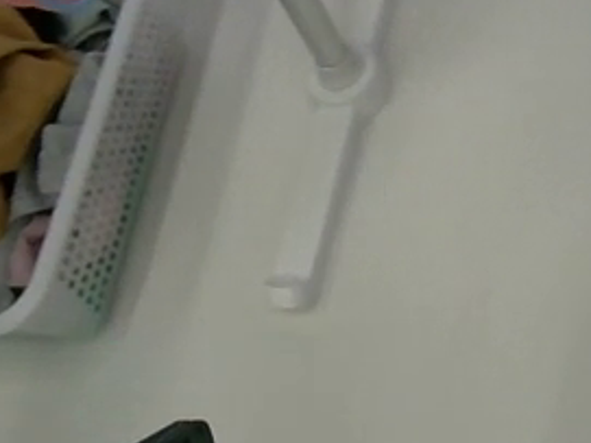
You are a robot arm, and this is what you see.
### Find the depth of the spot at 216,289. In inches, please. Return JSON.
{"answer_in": 25.1}

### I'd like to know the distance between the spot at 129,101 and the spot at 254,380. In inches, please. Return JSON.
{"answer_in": 9.0}

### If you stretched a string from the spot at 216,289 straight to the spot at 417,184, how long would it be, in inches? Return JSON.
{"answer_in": 6.4}

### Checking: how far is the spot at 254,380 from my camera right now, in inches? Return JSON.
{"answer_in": 23.0}

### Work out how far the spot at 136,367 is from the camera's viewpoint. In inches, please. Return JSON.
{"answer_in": 25.0}

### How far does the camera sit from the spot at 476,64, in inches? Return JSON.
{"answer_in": 25.0}

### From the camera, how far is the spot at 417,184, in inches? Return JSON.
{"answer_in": 23.8}

